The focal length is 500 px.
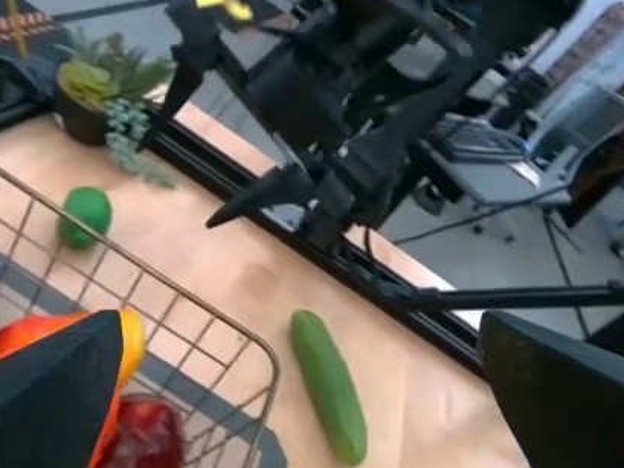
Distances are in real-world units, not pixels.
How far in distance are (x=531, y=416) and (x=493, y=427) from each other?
1.974 ft

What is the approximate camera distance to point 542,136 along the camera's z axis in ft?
10.93

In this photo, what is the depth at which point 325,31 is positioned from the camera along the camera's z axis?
31.4 cm

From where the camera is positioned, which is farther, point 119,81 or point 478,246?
point 478,246

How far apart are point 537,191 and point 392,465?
39.17 inches

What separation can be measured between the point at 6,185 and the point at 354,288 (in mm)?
429

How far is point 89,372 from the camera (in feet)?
0.28

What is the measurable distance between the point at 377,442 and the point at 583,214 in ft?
14.85

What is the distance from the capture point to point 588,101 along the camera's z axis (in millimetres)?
3206

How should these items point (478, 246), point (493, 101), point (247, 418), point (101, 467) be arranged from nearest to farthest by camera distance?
point (101, 467) < point (247, 418) < point (493, 101) < point (478, 246)

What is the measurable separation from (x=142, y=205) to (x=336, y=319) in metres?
0.27

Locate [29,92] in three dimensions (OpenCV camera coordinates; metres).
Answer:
(-0.320, -0.162, 0.529)

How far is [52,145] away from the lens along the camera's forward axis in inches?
20.72

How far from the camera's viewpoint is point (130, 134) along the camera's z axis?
1.825 feet

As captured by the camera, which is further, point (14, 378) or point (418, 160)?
point (418, 160)

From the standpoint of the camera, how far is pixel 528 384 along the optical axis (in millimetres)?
94

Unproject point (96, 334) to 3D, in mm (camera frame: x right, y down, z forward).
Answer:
(-41, 19, 89)

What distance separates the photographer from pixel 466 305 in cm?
64.4

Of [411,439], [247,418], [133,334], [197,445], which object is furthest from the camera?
[411,439]

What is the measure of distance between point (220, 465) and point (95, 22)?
2.77m

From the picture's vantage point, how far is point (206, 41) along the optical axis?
0.992 feet

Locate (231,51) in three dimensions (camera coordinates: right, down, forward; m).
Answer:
(-0.052, -0.117, 0.315)
